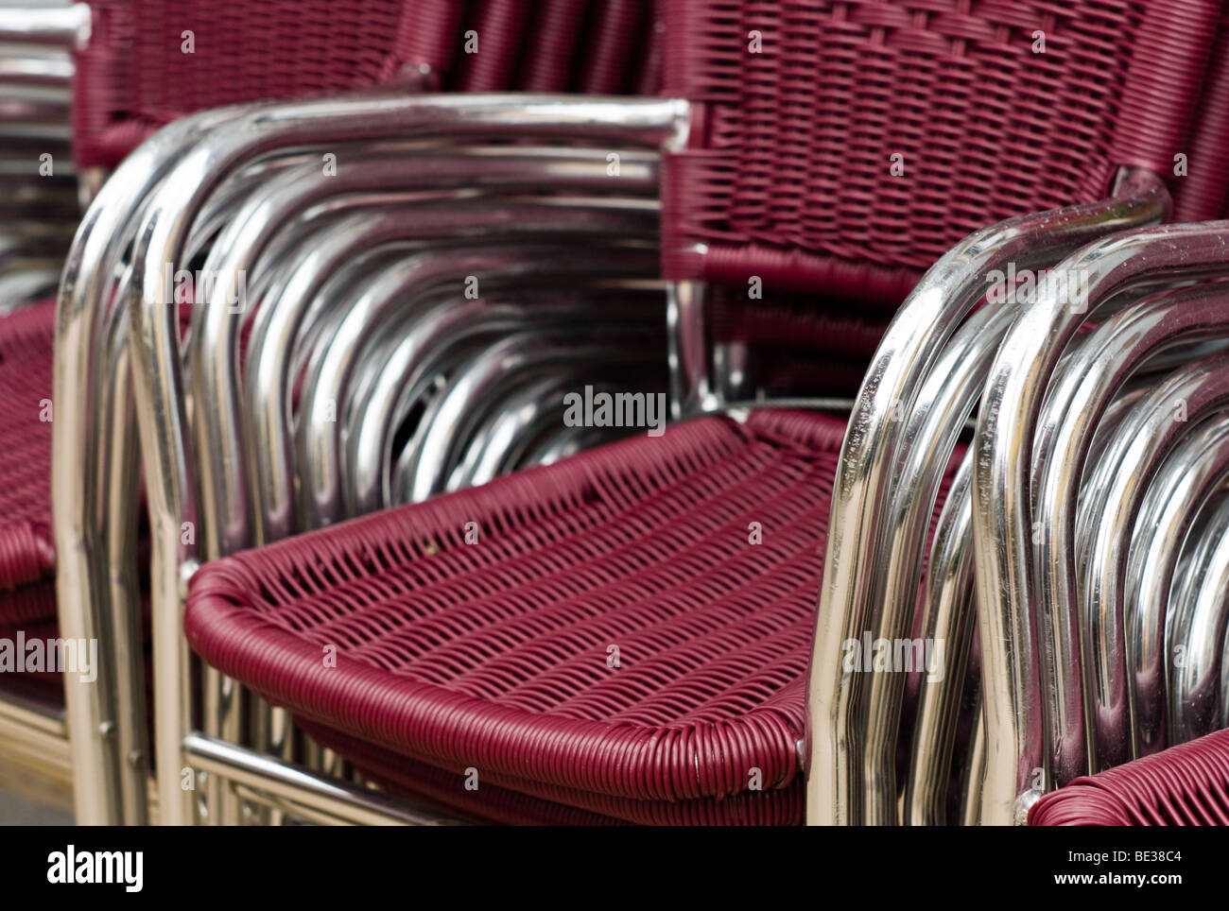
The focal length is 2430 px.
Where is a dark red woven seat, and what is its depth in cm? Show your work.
Location: (560, 616)
Endpoints: (200, 651), (815, 587)
Apparent span = √((815 − 200)² + (651 − 587)²) = 618 px
True span ≈ 40.0 cm
Depth = focal length × true span / apparent span = 2430 × 40.0 / 618 = 157.3 cm
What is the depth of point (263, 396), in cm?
172.1
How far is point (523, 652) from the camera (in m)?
1.534
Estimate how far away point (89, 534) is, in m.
1.691
